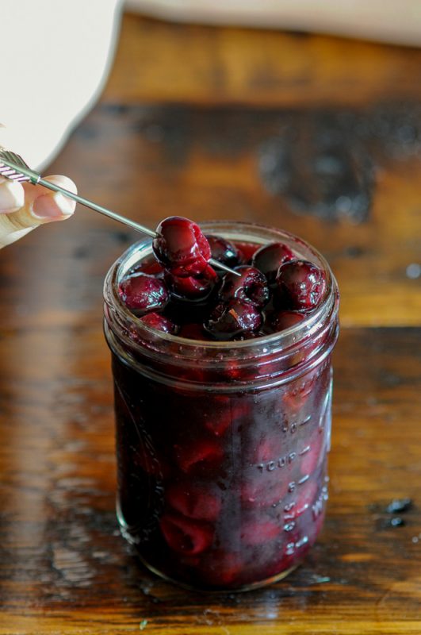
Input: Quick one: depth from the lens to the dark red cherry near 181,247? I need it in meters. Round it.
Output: 0.47 m.
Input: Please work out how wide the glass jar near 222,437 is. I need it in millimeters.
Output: 76 mm.
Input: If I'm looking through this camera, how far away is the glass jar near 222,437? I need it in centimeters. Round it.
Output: 47 cm.
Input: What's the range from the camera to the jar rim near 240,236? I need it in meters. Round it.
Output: 0.53 m.
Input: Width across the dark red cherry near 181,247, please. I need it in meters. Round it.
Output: 0.02 m.
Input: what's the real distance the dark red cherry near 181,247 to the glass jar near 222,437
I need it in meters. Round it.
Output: 0.07 m.
